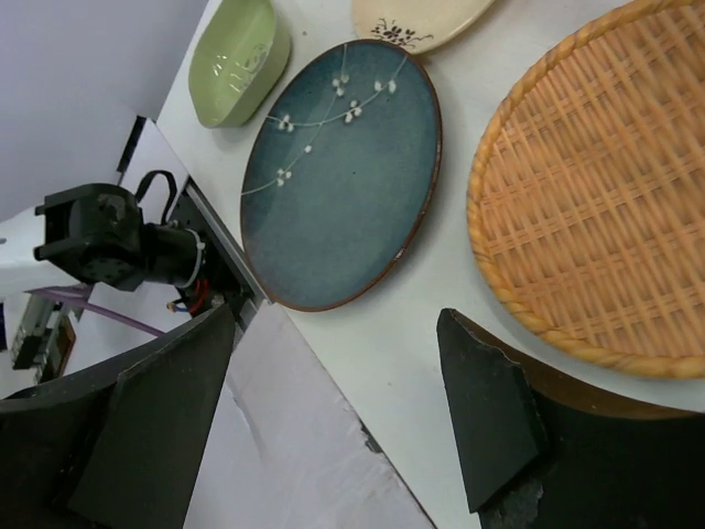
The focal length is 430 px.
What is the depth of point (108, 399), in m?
0.075
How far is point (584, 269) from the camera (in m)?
0.215
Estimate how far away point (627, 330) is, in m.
0.196
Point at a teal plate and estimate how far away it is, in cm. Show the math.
Position in the image: (342, 175)
Endpoints: (296, 309), (385, 43)
Apparent span = √((385 − 296)² + (309 − 43)²) = 280 px
Physical span ≈ 20.8 cm
Distance = focal length × physical span ÷ apparent span = 430 × 20.8 ÷ 280 = 31.9 cm
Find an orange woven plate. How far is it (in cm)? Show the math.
Position in the image: (586, 195)
Endpoints: (586, 25), (586, 359)
Apparent span = 359 − 25 = 334 px
Physical span ≈ 16.9 cm
Distance = focal length × physical span ÷ apparent span = 430 × 16.9 ÷ 334 = 21.8 cm
